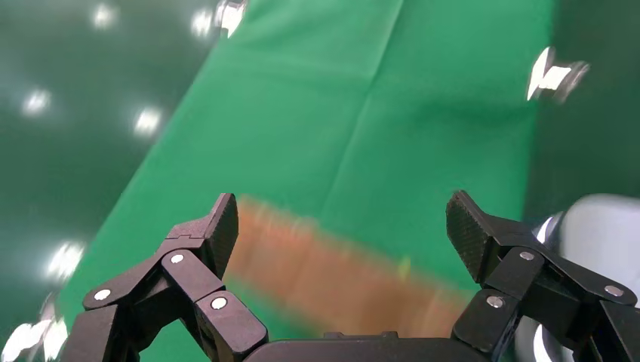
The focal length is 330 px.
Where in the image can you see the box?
(332,271)

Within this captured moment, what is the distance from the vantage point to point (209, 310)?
83mm

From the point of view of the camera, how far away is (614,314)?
0.271 ft

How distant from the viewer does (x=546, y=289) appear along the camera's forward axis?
9.8 centimetres

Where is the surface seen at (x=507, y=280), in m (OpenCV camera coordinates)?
(0.052, 0.027, 0.092)

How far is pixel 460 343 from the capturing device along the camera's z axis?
7.0 cm

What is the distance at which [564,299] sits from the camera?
95mm

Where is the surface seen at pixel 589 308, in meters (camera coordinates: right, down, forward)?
(0.075, 0.035, 0.091)

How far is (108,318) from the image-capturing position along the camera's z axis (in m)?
0.08

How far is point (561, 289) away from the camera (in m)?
0.10

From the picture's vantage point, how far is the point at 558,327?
0.325 feet
